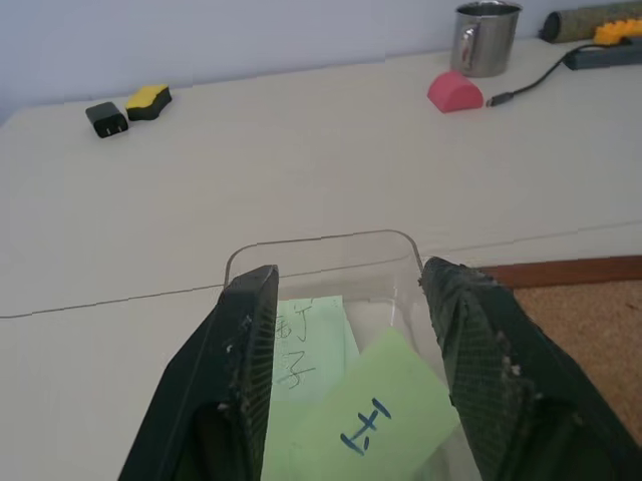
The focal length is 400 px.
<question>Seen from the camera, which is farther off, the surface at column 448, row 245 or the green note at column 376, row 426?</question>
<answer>surface at column 448, row 245</answer>
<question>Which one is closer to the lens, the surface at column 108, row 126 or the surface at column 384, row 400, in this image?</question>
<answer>surface at column 384, row 400</answer>
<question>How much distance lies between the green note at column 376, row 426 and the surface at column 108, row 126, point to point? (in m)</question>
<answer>0.494</answer>
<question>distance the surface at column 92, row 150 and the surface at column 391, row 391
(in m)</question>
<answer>0.467</answer>
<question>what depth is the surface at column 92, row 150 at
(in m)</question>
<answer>0.481</answer>
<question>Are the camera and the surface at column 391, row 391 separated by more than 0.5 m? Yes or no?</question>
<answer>No</answer>
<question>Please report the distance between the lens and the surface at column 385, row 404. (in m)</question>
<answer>0.186</answer>
